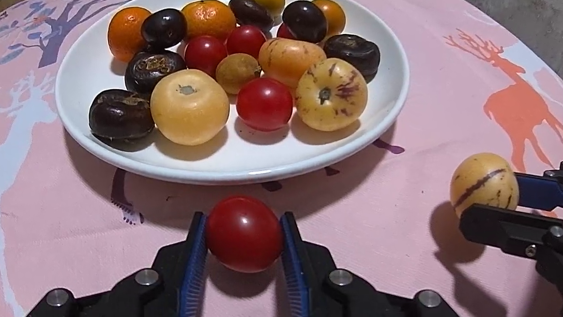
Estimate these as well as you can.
<question>In a mirrored copy of the camera image, which side of the red tomato seen at <242, 232> would the fruit seen at <331, 94> appear on: left or right?</question>
<answer>Left.</answer>
<question>The fruit seen at <331, 94> is not as close as the red tomato seen at <242, 232> to which side edge of the photo, right or left?</question>
<answer>Left.</answer>
